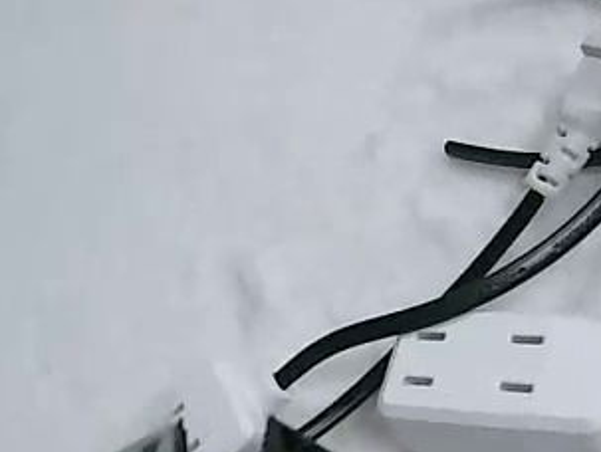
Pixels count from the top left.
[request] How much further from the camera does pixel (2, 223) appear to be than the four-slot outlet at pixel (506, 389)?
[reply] 5.2in
